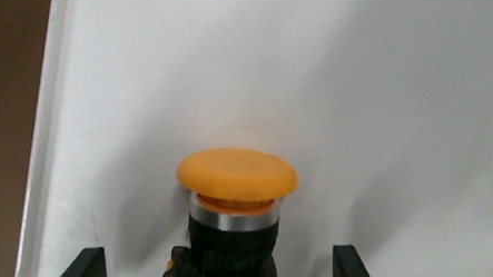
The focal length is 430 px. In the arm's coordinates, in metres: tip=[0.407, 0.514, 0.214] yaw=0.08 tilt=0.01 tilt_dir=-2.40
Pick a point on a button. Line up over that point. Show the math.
Button: at (234, 216)
Going straight down, the gripper lands at: (219, 257)
Gap right in the picture ≈ 0.007 m
Gap up in the picture ≈ 0.029 m
Picture right, in the arm's axes = (cos(yaw), sin(yaw)) = (cos(0.08), sin(0.08)) = (0.997, 0.080)
Picture up, in the arm's axes = (-sin(yaw), cos(yaw)) = (-0.080, 0.997)
Move = gap right × picture right + gap up × picture up = 0.007 × (0.997, 0.080) + 0.029 × (-0.080, 0.997) = (0.005, 0.029) m
New position = tip + move = (0.407, 0.514) + (0.005, 0.029) = (0.412, 0.543) m
Length of the move = √(0.005² + 0.029²) = 0.029 m
Lined up to begin with (within 0.02 m)? 0.029 ≥ 0.02, so no
